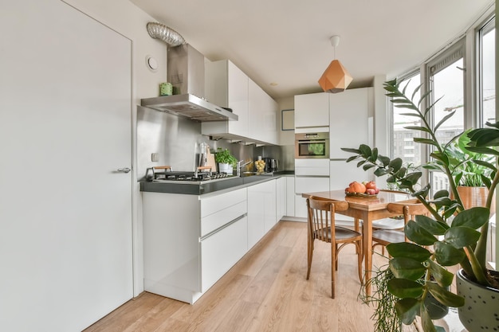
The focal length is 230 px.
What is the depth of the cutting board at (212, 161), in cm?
305.2
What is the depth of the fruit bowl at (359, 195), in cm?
223.0
